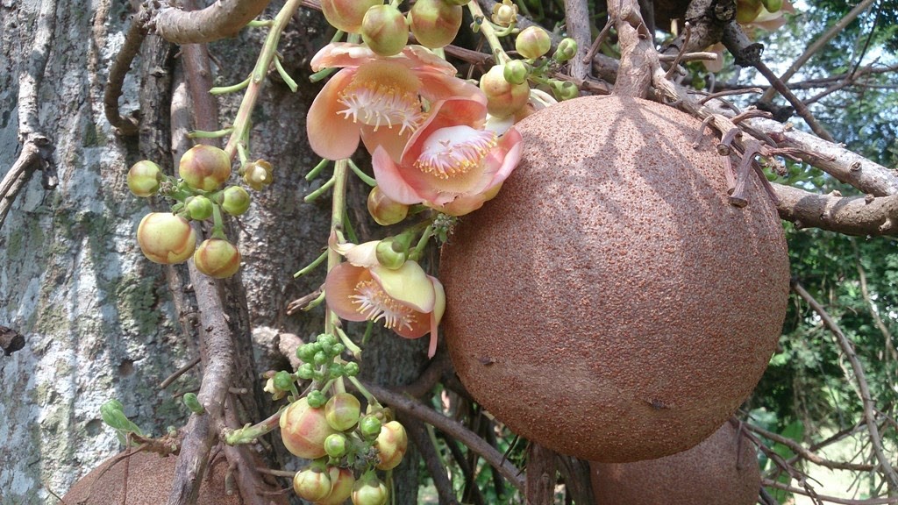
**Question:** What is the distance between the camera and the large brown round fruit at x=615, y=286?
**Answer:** Looks like 0.468 m.

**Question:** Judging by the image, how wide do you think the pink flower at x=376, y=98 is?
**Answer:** About 0.078 m.

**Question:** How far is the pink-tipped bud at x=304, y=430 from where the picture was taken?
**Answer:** About 0.498 m.

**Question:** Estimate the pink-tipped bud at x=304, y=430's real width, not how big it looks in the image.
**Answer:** My estimate is 0.024 m.

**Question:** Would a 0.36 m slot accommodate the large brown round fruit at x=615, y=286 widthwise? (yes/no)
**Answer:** yes

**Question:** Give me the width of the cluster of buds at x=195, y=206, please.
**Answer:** The cluster of buds at x=195, y=206: about 0.071 m.

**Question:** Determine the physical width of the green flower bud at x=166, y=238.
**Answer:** 0.026 m or so.

